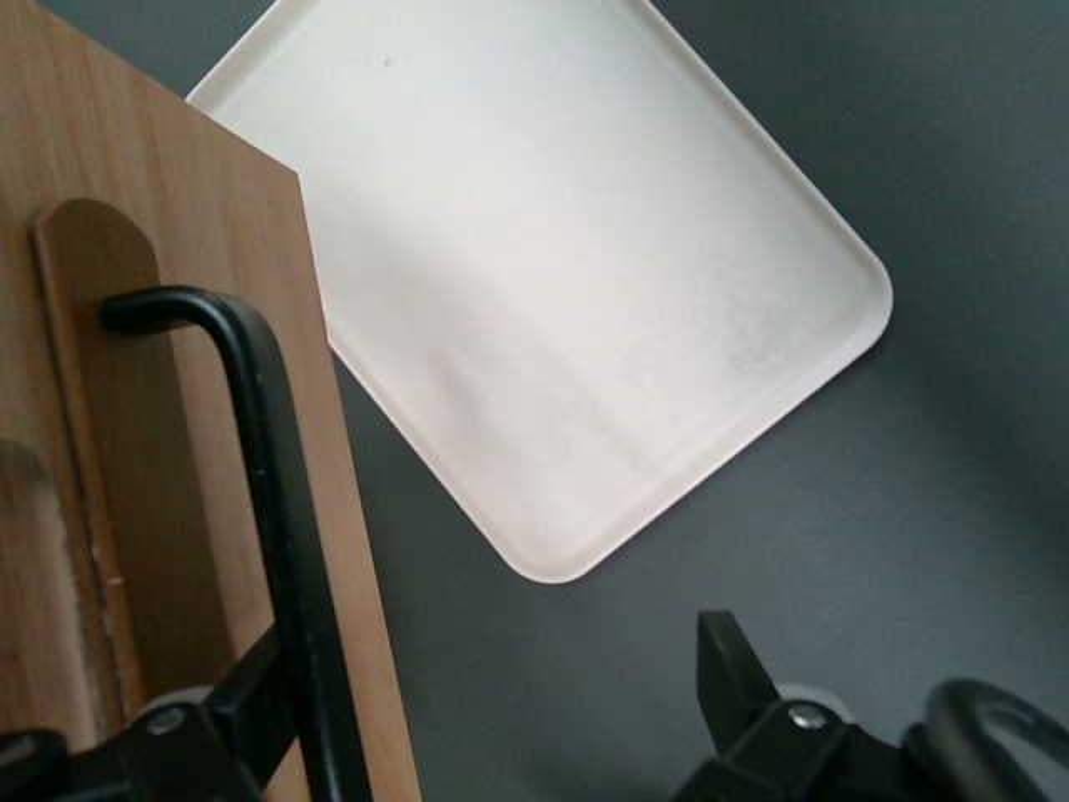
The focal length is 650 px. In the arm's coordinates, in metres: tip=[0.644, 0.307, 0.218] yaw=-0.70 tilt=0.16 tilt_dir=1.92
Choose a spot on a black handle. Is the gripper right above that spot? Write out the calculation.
Black handle: at (274, 503)
Spot straight below the gripper: (583, 470)
Offset right in the image ≈ -0.036 m
Offset up in the image ≈ 0.036 m, ignoring height (the point only appears below the landing spot because of the viewpoint)
Image right, in the arm's axes = (cos(yaw), sin(yaw)) = (cos(-0.70), sin(-0.70)) = (0.765, -0.644)
Image up, in the arm's axes = (-sin(yaw), cos(yaw)) = (0.644, 0.765)
Move = offset right × image right + offset up × image up = -0.036 × (0.765, -0.644) + 0.036 × (0.644, 0.765) = (-0.004, 0.051) m
New position = tip + move = (0.644, 0.307) + (-0.004, 0.051) = (0.640, 0.358) m
Distance to move = √((-0.004)² + 0.051²) = 0.051 m
Lined up (within 0.02 m)? 0.051 ≥ 0.02, so no
